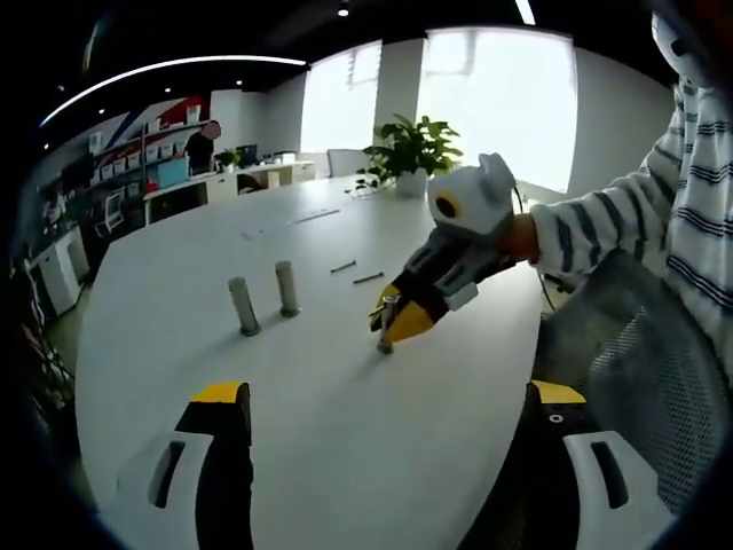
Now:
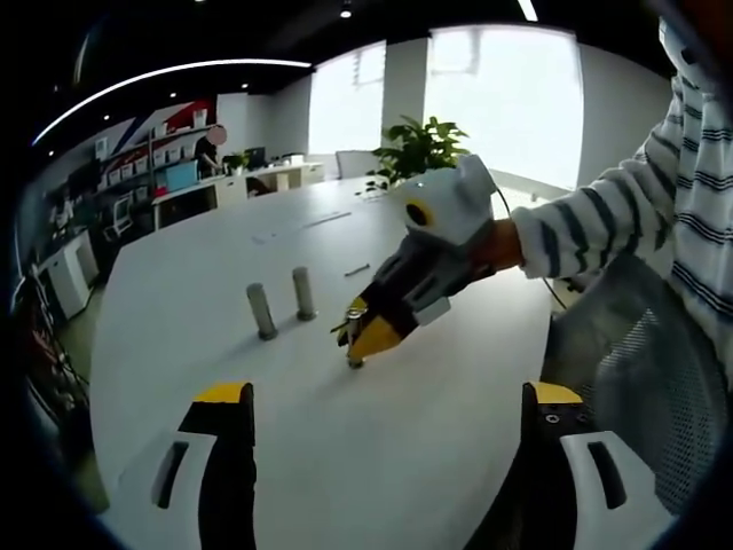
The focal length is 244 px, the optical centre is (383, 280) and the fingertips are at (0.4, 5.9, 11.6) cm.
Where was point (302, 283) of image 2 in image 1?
[286, 278]
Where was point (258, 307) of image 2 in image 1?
[240, 302]
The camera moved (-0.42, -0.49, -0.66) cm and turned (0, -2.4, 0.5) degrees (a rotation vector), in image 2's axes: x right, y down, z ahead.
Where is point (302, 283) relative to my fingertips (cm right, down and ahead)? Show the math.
Same point in image 1: (286, 278)
Lens distortion: small
Corrected for the turn = (286, 278) rotated by (0, 2.4, -0.5) degrees = (298, 279)
Shift in x = 298 - 302 = -4 px, too small to triangulate
Depth ≈ 26.4 cm
Right of the camera ≈ -9.1 cm
Down from the camera ≈ 0.4 cm
From the fingertips = (right, down, depth) - fingertips = (-9.1, 0.4, 26.4) - (0.4, 5.9, 11.6) = (-9.5, -5.5, 14.8) cm
Between the fingers? no
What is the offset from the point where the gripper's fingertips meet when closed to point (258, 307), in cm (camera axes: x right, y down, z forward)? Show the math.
Same point in image 1: (240, 302)
Lens distortion: too large to triangulate
Depth ≈ 23.3 cm
Right of the camera ≈ -13.3 cm
Down from the camera ≈ 2.9 cm
From the fingertips = (right, down, depth) - fingertips = (-13.3, 2.9, 23.3) - (0.4, 5.9, 11.6) = (-13.7, -3.0, 11.7) cm
Between the fingers? no
